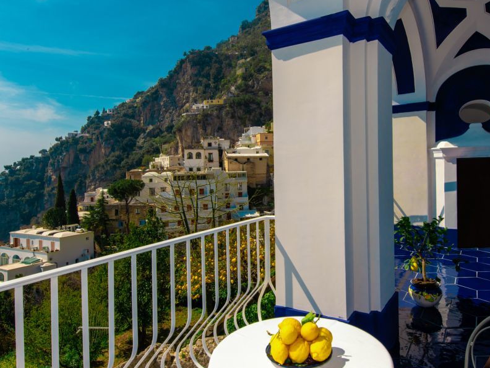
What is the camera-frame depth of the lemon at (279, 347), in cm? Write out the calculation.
Edge pixels: (278, 334), (280, 364)
True size across the line of sight ≈ 11.7 cm
Apparent size = √((280 − 278)² + (364 − 334)²) = 30 px
Focal length ≈ 360 px
Depth = focal length × true size ÷ apparent size = 360 × 11.7 ÷ 30 = 140.4 cm
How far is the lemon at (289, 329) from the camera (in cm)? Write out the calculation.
Edge pixels: (289, 317), (289, 345)
True size across the line of sight ≈ 10.6 cm
Apparent size = 345 − 317 = 28 px
Depth = focal length × true size ÷ apparent size = 360 × 10.6 ÷ 28 = 136.3 cm
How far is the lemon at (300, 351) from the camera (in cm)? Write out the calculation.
Edge pixels: (299, 336), (299, 363)
True size across the line of sight ≈ 10.3 cm
Apparent size = 363 − 336 = 27 px
Depth = focal length × true size ÷ apparent size = 360 × 10.3 ÷ 27 = 137.3 cm
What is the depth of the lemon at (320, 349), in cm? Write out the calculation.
Edge pixels: (321, 337), (321, 362)
True size across the line of sight ≈ 9.6 cm
Apparent size = 362 − 337 = 25 px
Depth = focal length × true size ÷ apparent size = 360 × 9.6 ÷ 25 = 138.2 cm
